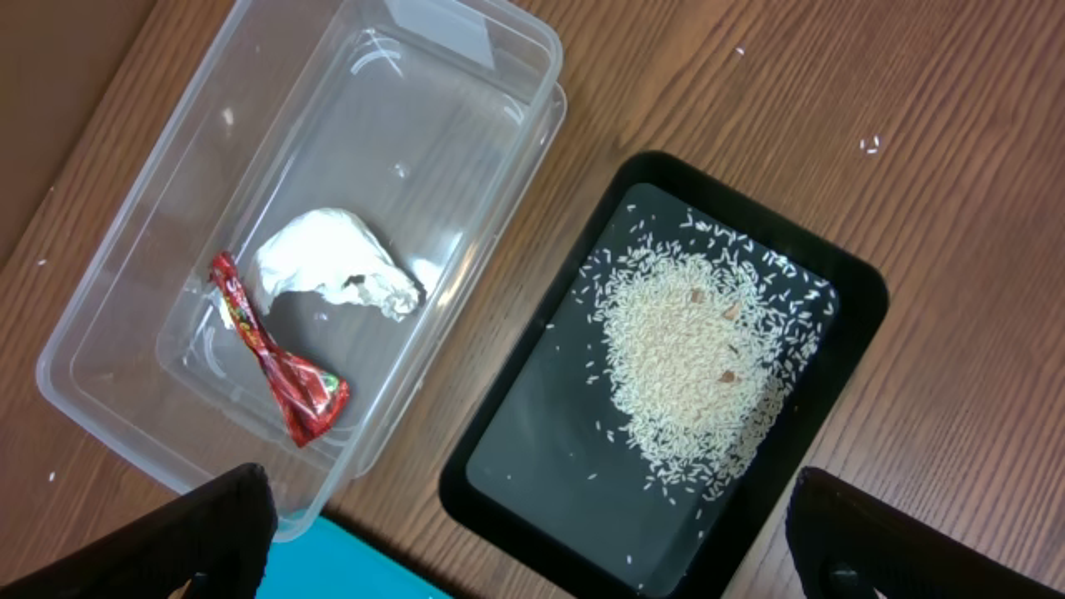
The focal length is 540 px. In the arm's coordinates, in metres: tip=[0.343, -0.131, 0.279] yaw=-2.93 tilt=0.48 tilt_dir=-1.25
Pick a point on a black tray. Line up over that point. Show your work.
Black tray: pixel (619, 543)
Going straight down, the gripper lands at: (554, 366)
Offset right in the picture ≈ 0.046 m
Offset up in the picture ≈ -0.121 m
Picture right, in the arm's axes = (cos(yaw), sin(yaw)) = (cos(-2.93), sin(-2.93)) = (-0.978, -0.210)
Picture up, in the arm's axes = (-sin(yaw), cos(yaw)) = (0.210, -0.978)
Move = offset right * picture right + offset up * picture up = 0.046 * (-0.978, -0.210) + (-0.121) * (0.210, -0.978) = (-0.070, 0.109) m
Target = tip + move = (0.343, -0.131) + (-0.070, 0.109) = (0.273, -0.022) m
Length of the move = sqrt((-0.070)^2 + 0.109^2) = 0.130 m
Lined up before moving (within 0.02 m)? 0.130 >= 0.02, so no
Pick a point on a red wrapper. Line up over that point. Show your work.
Red wrapper: pixel (312, 391)
Going straight down, the gripper lands at: (554, 366)
Offset right in the picture ≈ -0.169 m
Offset up in the picture ≈ -0.018 m
Picture right, in the arm's axes = (cos(yaw), sin(yaw)) = (cos(-2.93), sin(-2.93)) = (-0.978, -0.210)
Picture up, in the arm's axes = (-sin(yaw), cos(yaw)) = (0.210, -0.978)
Move = offset right * picture right + offset up * picture up = -0.169 * (-0.978, -0.210) + (-0.018) * (0.210, -0.978) = (0.162, 0.053) m
Target = tip + move = (0.343, -0.131) + (0.162, 0.053) = (0.505, -0.078) m
Length of the move = sqrt(0.162^2 + 0.053^2) = 0.170 m
Lined up before moving (within 0.02 m)? 0.170 >= 0.02, so no
